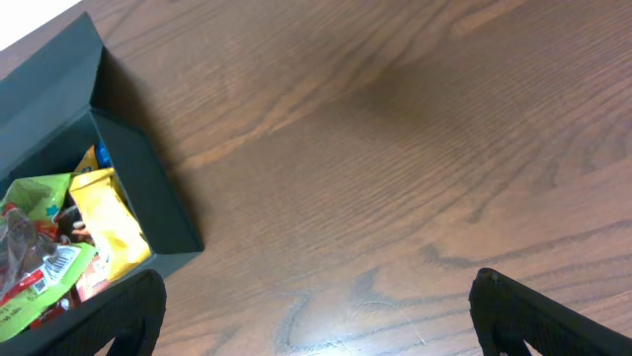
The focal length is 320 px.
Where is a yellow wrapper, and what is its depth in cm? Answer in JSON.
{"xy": [111, 222], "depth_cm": 30.9}
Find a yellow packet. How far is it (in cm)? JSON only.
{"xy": [89, 164], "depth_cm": 36.5}
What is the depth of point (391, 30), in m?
0.358
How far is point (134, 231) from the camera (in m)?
0.308
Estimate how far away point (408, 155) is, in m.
0.327
